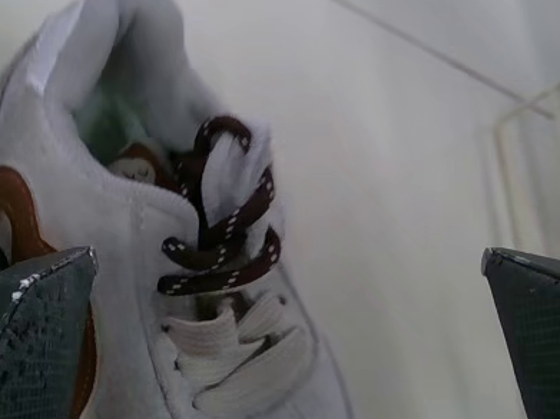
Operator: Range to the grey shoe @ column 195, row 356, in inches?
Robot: 5.1
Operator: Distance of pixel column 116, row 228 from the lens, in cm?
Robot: 12.1
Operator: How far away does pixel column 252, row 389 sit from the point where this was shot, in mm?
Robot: 136
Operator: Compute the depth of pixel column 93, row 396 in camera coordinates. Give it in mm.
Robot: 126
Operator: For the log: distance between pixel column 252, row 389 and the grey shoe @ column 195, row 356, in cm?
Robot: 1.8
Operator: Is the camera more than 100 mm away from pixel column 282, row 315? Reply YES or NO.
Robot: YES.
